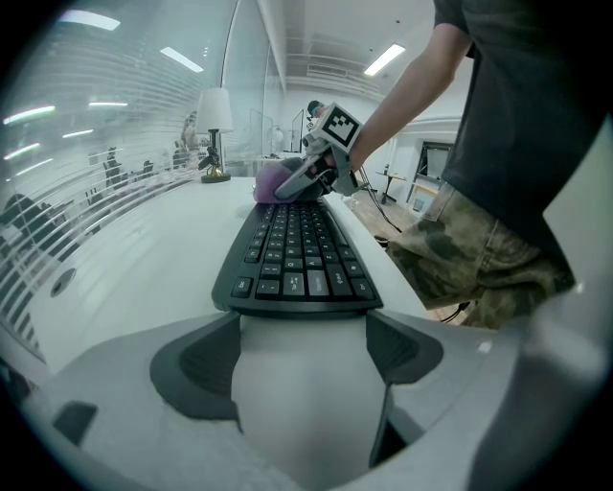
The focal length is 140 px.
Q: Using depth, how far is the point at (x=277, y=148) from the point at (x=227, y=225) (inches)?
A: I'd say 114.8 inches.
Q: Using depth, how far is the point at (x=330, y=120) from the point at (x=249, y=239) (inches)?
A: I'd say 8.6 inches.
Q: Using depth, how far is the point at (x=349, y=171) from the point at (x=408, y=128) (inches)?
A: I'd say 191.9 inches.
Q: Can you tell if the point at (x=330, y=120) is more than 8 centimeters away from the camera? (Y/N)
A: Y
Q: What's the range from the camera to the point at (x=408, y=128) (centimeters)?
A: Roughly 286.5 centimeters.
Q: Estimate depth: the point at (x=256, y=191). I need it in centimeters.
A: Approximately 25.4 centimeters.
